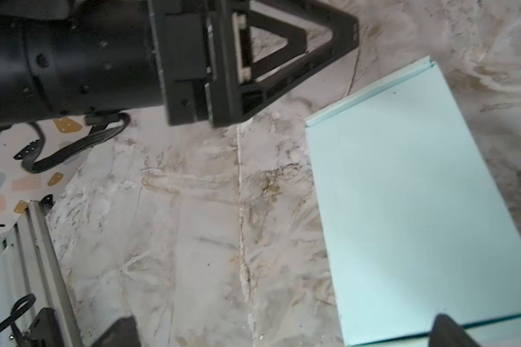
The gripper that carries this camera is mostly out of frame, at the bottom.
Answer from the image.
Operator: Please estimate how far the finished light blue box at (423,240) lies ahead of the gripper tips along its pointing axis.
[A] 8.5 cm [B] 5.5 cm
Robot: A
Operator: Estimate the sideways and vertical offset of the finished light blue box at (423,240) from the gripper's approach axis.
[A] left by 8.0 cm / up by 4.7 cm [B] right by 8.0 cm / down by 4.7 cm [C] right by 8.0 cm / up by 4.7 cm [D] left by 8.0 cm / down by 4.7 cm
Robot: B
